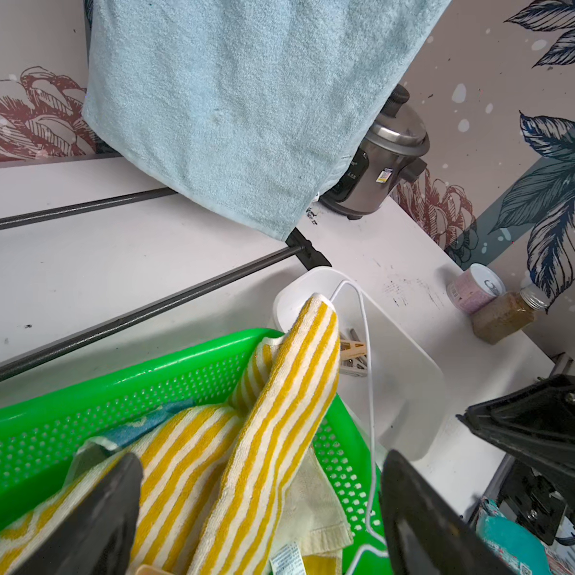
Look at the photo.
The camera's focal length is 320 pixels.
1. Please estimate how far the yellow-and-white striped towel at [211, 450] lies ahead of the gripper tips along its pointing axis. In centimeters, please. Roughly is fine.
For the fingertips to be even with the yellow-and-white striped towel at [211, 450], the arm must advance 13 centimeters.
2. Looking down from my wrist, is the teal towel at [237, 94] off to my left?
yes
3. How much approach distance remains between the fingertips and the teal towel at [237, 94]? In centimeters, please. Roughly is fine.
Along the gripper's pointing direction, the teal towel at [237, 94] lies ahead of the fingertips by 35 centimeters.
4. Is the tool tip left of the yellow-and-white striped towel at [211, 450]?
no
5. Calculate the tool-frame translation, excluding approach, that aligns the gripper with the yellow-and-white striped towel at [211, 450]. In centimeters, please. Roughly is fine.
The in-plane displacement from the gripper axis to the yellow-and-white striped towel at [211, 450] amounts to 4 centimeters left and 17 centimeters down.
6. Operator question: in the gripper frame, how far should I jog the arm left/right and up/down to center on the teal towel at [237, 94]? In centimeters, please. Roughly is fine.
In the gripper's own frame, pointing the fingers straight at the teal towel at [237, 94] calls for a shift of 2 centimeters left and 10 centimeters up.
